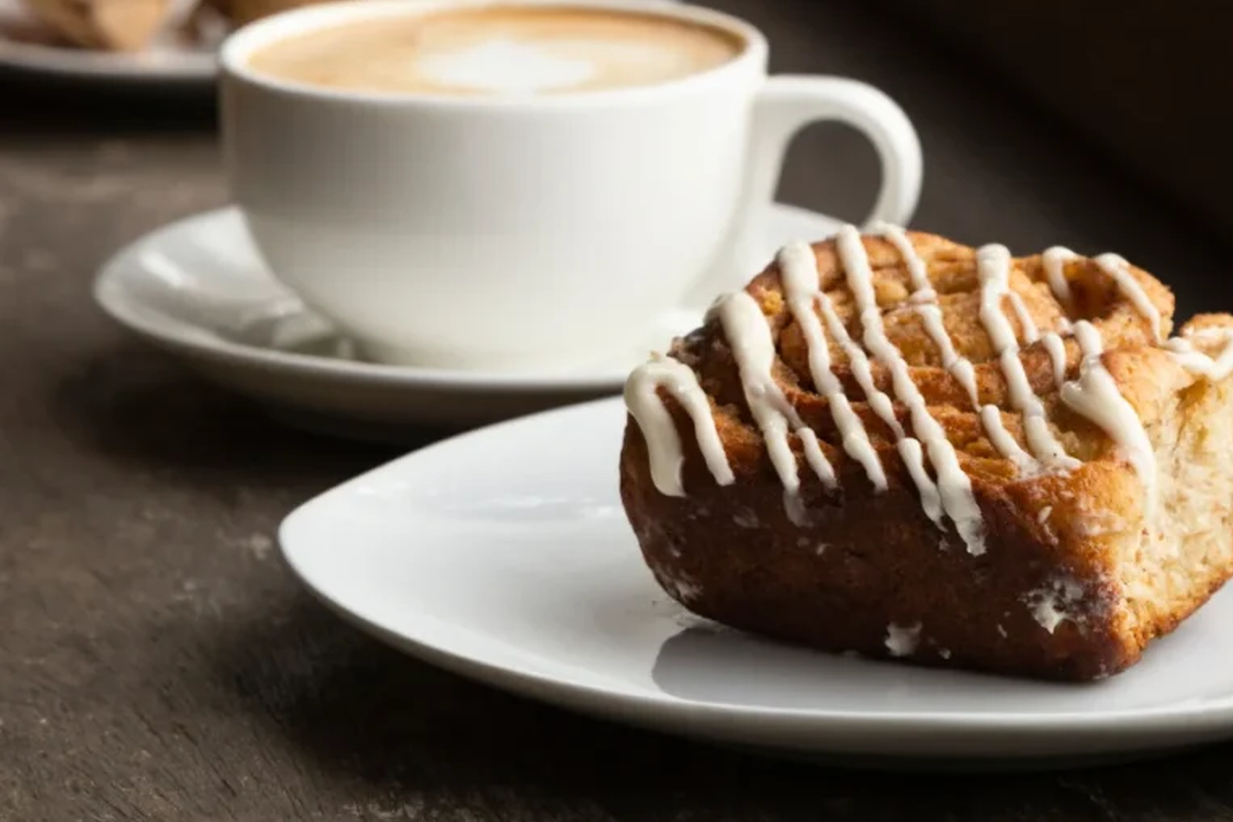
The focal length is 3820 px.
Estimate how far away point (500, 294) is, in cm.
69.4
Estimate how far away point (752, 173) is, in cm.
73.2
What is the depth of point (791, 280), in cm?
58.8
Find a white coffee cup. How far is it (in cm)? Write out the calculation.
Pixel: (524, 191)
Opposite edges: (235, 201), (920, 171)
Size in the image = sqrt((920 - 235)^2 + (201 - 171)^2) = 686 px
Physical size: about 12.5 cm
Depth = focal length * physical size / size in the image = 3820 * 12.5 / 686 = 69.6 cm
